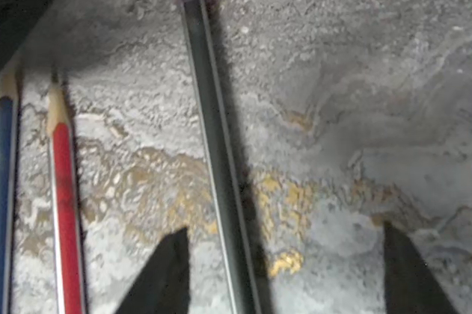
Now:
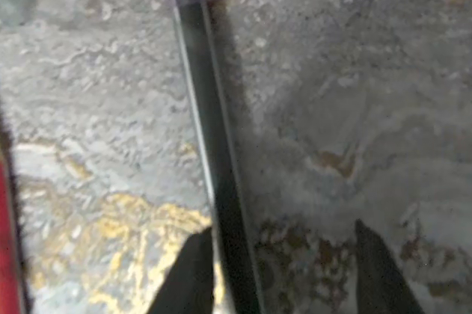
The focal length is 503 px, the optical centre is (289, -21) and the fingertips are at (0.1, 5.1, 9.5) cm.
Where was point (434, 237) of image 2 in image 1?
[375, 176]
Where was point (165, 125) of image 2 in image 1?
[179, 95]
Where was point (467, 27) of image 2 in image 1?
[393, 10]
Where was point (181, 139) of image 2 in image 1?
[189, 105]
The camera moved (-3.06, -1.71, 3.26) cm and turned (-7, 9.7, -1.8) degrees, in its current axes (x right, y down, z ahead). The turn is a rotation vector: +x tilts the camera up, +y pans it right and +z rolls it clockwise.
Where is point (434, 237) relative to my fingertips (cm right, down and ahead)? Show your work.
Match in image 1: (375, 176)
Lens distortion: small
With the camera's turn undone = (375, 176) rotated by (7, -9.7, 1.8) degrees = (282, 107)
Parallax in x = 282 - 434 = -152 px
Pixels from centre = 282 - 289 = -7 px
Depth = (focal length * move right - pixels from centre * move ahead) / parallax = (503 * (-3.06) - (-7) * 3.26) / (-152) = (-1539.18 - (-22.82)) / (-152) = -1516.36 / (-152) = 10.0 cm
Right of the camera ≈ 2.9 cm
Down from the camera ≈ 4.8 cm
Offset = (right, down, depth) - fingertips = (2.9, 4.8, 10.0) - (0.1, 5.1, 9.5) = (2.8, -0.3, 0.5) cm
Is that point where the fingertips would close? maybe
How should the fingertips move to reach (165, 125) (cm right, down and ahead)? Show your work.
Match in image 1: (179, 95)
Lens distortion: small
With the camera's turn undone = (179, 95) rotated by (7, -9.7, 1.8) degrees = (86, 31)
Parallax in y = 31 - 125 = -94 px
Pixels from centre = 31 - (-21) = 52 px
Depth = (focal length * move down - pixels from centre * move ahead) / parallax = (503 * (-1.71) - 52 * 3.26) / (-94) = (-860.13 - 169.52) / (-94) = -1029.65 / (-94) = 11.0 cm
Right of the camera ≈ -2.7 cm
Down from the camera ≈ 3.0 cm
Offset = (right, down, depth) - fingertips = (-2.7, 3.0, 11.0) - (0.1, 5.1, 9.5) = (-2.8, -2.1, 1.5) cm
Is that point where the fingertips would close? no
